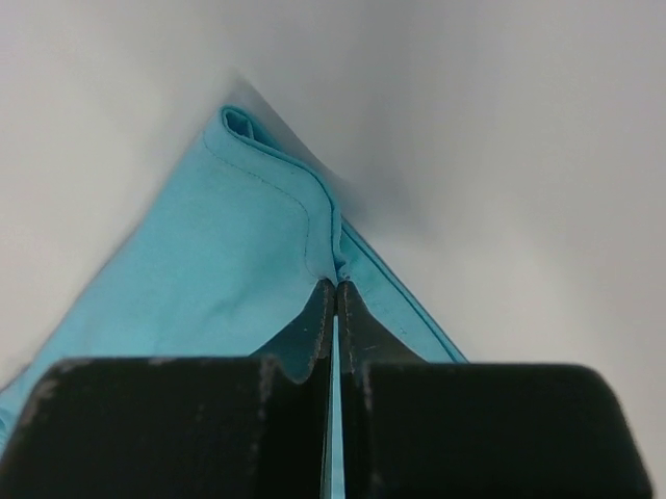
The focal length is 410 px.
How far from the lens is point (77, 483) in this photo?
33 millimetres

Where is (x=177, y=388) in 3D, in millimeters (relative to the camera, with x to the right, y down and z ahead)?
(-15, 13, 37)

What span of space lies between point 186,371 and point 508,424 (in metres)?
0.03

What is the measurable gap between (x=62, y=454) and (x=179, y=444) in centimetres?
1.1

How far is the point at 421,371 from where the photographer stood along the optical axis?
3.7 centimetres

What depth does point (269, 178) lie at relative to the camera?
0.17 m

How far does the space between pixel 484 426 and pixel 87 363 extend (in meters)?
0.04

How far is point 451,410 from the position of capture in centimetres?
3.5

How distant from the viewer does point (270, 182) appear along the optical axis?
170mm

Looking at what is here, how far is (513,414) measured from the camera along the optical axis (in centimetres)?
3.5

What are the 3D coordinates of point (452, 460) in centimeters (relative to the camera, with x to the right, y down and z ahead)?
(1.1, 1.9, 3.4)

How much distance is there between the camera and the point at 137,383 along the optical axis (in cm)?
3.7

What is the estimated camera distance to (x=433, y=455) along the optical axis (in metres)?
0.03

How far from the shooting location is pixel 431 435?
3.4 cm

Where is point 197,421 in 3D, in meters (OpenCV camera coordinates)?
(-0.012, 0.016, 0.035)
